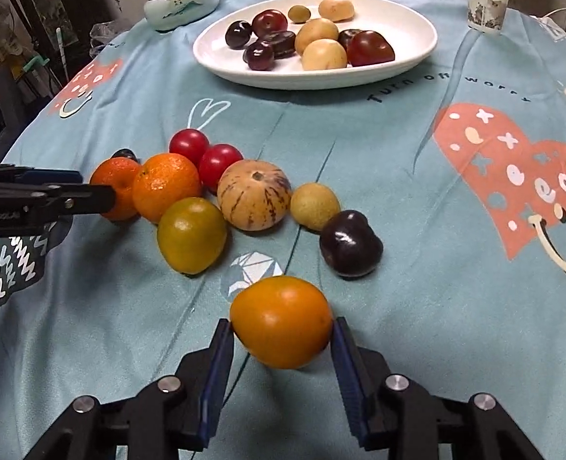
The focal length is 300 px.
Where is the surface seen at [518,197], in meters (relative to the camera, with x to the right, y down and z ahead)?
(0.159, -0.025, 0.157)

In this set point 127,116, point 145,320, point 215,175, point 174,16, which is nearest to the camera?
point 145,320

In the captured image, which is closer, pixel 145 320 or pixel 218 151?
pixel 145 320

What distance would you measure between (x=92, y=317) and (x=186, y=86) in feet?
0.774

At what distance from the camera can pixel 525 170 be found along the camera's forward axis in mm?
165

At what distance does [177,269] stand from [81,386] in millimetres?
102

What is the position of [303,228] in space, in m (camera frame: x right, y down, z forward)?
(0.011, -0.001, 0.172)

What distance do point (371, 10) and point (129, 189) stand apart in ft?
1.152

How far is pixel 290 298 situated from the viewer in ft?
0.343

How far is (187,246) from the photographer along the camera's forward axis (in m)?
0.150

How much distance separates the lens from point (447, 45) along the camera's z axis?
0.263 m

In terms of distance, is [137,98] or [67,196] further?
[137,98]

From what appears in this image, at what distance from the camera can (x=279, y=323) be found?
0.100m

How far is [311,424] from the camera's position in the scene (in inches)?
4.65

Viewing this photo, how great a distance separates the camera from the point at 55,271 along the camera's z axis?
0.603 ft

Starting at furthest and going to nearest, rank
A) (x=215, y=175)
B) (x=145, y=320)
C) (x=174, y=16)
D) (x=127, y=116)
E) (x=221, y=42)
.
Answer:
(x=174, y=16) → (x=221, y=42) → (x=127, y=116) → (x=215, y=175) → (x=145, y=320)

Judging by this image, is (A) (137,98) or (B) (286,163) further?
(A) (137,98)

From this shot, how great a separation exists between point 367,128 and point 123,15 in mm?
1713

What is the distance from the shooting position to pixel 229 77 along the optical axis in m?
0.229

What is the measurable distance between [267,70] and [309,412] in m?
0.275

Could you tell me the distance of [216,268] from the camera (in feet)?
0.552

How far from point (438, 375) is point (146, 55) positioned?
1.642 ft

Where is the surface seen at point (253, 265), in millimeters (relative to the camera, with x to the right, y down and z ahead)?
(-17, 20, 166)
